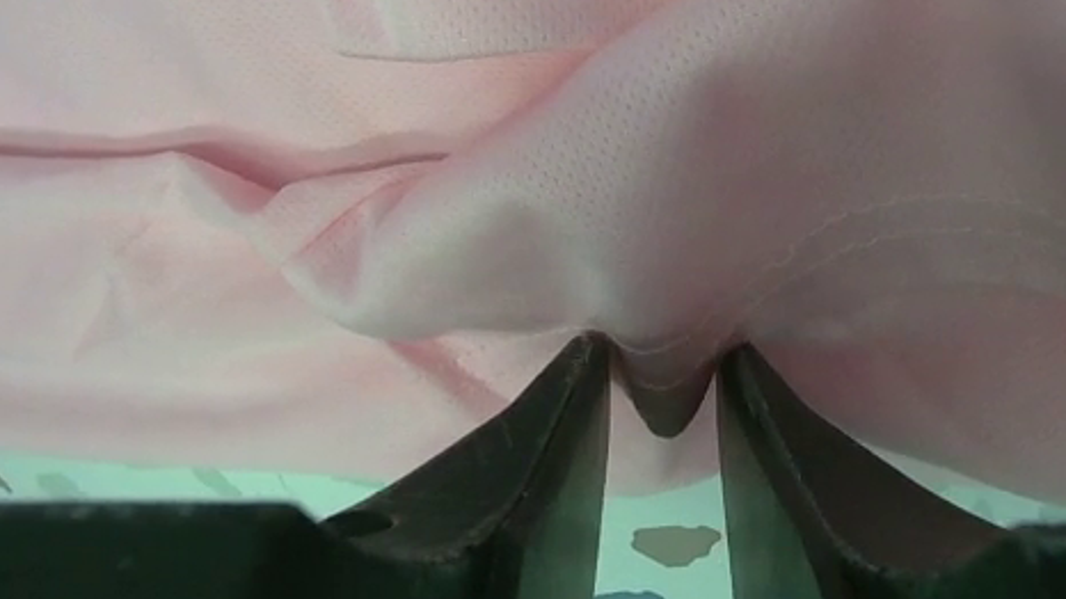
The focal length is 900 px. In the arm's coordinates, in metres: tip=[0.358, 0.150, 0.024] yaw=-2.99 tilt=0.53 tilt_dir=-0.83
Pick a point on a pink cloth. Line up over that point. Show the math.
Pink cloth: pixel (387, 40)
Where the gripper would land: (659, 357)
Offset right in the image ~ -0.032 m
Offset up in the image ~ 0.054 m
Image right, in the arm's axes = (cos(yaw), sin(yaw)) = (cos(-2.99), sin(-2.99)) = (-0.989, -0.151)
Image up, in the arm's axes = (-sin(yaw), cos(yaw)) = (0.151, -0.989)
Move = offset right * image right + offset up * image up = -0.032 * (-0.989, -0.151) + 0.054 * (0.151, -0.989) = (0.040, -0.049) m
Target = tip + move = (0.358, 0.150) + (0.040, -0.049) = (0.398, 0.101) m
Length of the move = sqrt(0.040**2 + (-0.049)**2) = 0.063 m
Lined up already (within 0.02 m)? 0.063 >= 0.02, so no
